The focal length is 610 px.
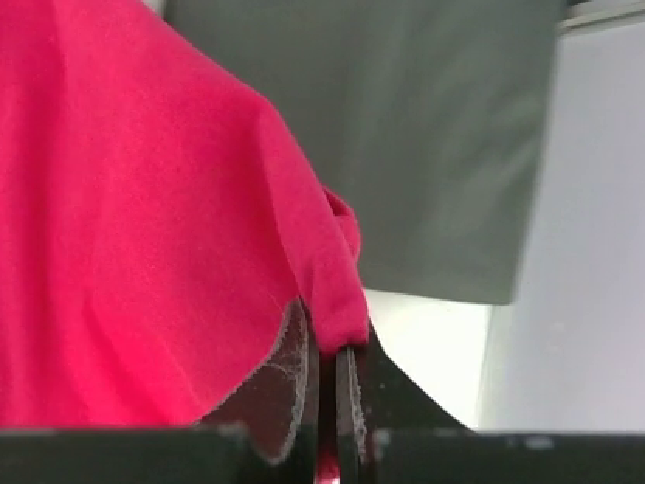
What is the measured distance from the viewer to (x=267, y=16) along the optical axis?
27.3 centimetres

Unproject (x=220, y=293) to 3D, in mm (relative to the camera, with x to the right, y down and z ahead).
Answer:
(-27, 14, 161)

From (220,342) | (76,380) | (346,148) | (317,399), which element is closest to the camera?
(317,399)

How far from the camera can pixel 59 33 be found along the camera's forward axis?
0.638 ft

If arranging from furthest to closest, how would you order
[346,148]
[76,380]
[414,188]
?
[414,188], [346,148], [76,380]

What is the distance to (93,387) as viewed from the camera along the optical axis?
18.5 centimetres

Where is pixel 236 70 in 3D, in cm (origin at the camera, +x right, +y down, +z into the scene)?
(-3.8, -7.6, 26.8)

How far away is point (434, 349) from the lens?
1.212ft

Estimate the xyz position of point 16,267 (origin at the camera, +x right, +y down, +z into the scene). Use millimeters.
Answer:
(-96, 8, 192)

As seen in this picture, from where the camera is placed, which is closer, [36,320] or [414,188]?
[36,320]

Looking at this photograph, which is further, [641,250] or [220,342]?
[641,250]

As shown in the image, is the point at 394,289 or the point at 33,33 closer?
the point at 33,33

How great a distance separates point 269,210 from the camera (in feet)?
0.506

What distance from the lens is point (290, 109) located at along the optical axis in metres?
0.282

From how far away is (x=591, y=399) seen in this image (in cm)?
38.8

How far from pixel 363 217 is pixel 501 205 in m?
0.103

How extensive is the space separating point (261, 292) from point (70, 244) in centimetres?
7.3

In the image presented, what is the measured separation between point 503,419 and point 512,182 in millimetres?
166

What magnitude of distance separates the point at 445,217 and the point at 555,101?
17.5 cm

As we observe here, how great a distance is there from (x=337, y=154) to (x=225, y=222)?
0.473ft

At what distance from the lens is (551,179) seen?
0.438 m

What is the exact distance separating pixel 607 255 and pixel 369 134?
0.648ft

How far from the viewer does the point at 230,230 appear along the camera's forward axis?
0.528 ft
